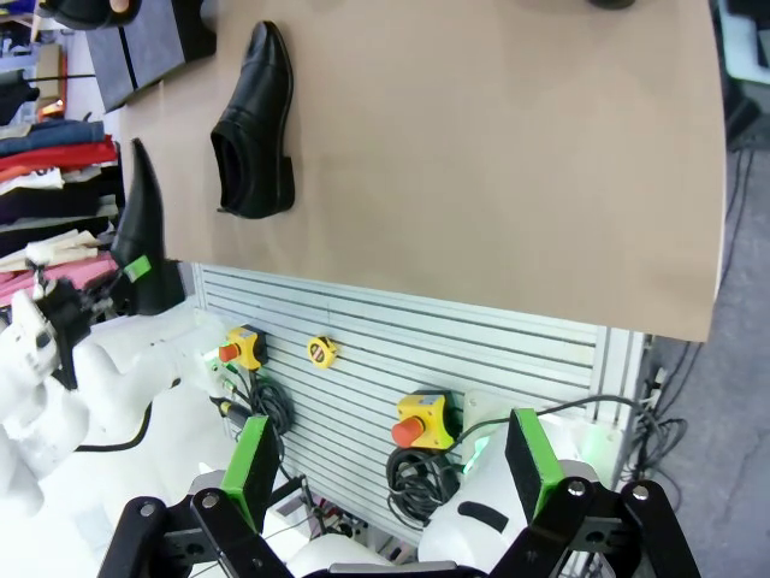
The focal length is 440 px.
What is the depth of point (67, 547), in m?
1.452
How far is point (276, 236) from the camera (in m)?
0.631
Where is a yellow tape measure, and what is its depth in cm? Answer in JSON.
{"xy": [321, 352], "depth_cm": 82.1}
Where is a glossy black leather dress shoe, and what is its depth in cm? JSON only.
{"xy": [247, 137], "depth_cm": 49.3}
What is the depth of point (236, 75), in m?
0.597
